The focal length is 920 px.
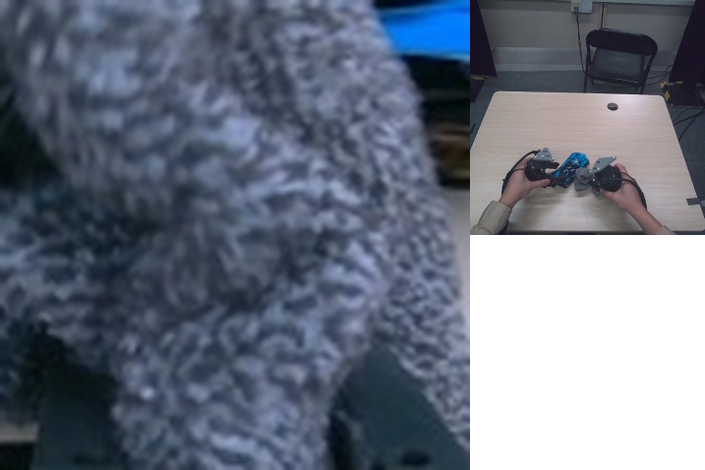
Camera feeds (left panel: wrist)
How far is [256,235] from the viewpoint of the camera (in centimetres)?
7.9

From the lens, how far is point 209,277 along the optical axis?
80 millimetres

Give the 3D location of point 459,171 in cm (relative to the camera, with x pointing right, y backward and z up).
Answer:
(3.4, -15.0, 0.9)

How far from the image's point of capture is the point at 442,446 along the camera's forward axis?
0.259 feet

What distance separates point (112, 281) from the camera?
0.276ft

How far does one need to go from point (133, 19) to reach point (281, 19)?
1.6cm

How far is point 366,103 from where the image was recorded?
9.4 centimetres

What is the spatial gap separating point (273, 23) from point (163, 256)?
0.02 m

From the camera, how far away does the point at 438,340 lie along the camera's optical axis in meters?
0.11

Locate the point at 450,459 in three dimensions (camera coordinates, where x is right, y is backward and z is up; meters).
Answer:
(0.018, -0.077, -0.019)

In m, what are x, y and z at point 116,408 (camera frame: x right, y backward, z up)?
(-0.011, -0.081, -0.016)

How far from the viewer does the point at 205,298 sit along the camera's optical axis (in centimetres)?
8.0

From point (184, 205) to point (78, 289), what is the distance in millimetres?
13

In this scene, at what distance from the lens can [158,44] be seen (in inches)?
3.07

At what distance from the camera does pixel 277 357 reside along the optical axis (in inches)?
3.08
